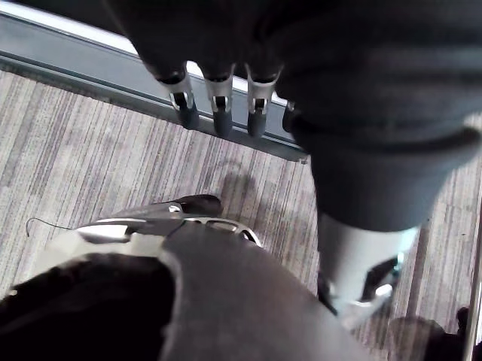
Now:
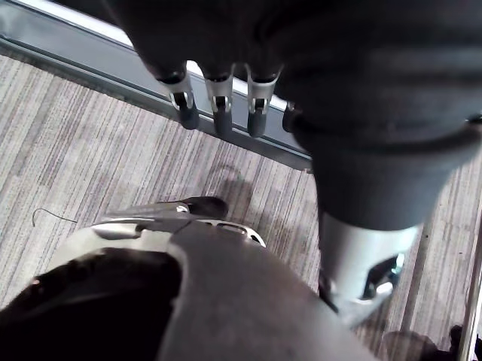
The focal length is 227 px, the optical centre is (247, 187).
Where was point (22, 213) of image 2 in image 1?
[15, 224]
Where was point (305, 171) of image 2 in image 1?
[300, 161]
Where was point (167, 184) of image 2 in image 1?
[160, 185]
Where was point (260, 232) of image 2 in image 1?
[257, 226]
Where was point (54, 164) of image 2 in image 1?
[43, 172]
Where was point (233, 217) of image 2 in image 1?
[228, 214]
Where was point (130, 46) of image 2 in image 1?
[109, 45]
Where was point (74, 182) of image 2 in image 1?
[65, 189]
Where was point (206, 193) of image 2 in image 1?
[200, 191]
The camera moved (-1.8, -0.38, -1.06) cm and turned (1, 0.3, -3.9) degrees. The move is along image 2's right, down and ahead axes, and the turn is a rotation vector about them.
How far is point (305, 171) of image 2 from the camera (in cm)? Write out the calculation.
In image 1: (300, 161)
Lens distortion: small
Without the rotation = (300, 161) rotated by (-1, -0.3, 3.9) degrees = (300, 169)
Shift in x = 300 - 305 = -5 px, too small to triangulate
Depth by eye ~ 63.8 cm
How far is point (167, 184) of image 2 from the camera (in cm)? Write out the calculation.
In image 1: (160, 185)
Lens distortion: small
Without the rotation = (160, 185) rotated by (-1, -0.3, 3.9) degrees = (159, 183)
Shift in x = 159 - 167 = -8 px, too small to triangulate
Depth by eye ~ 58.5 cm
